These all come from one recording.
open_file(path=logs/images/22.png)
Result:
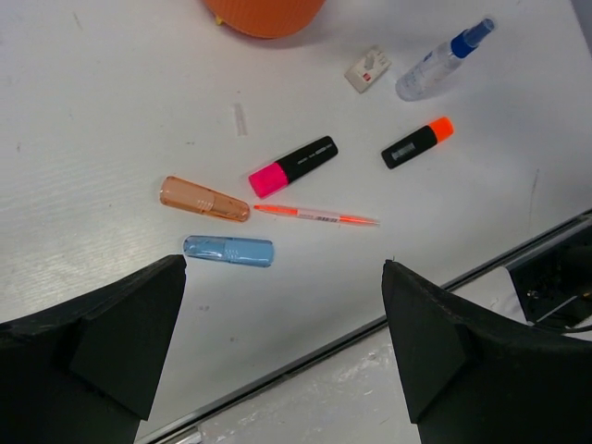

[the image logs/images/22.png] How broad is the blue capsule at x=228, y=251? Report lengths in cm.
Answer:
2.5
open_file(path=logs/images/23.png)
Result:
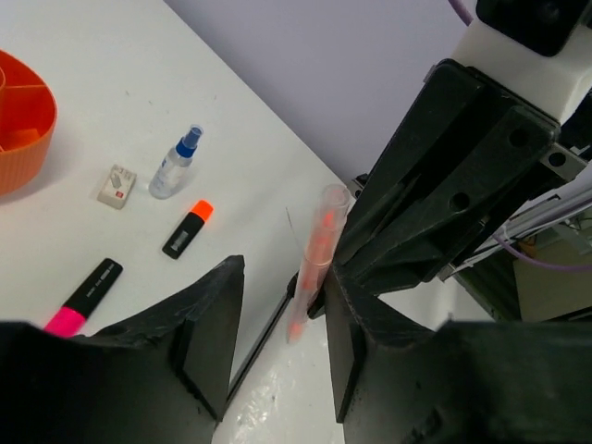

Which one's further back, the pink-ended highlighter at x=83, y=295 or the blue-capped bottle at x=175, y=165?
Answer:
blue-capped bottle
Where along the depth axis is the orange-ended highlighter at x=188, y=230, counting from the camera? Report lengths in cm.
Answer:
49.6
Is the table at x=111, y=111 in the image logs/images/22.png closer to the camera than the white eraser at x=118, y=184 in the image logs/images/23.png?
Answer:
yes
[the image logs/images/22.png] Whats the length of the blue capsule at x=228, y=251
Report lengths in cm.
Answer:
8.5
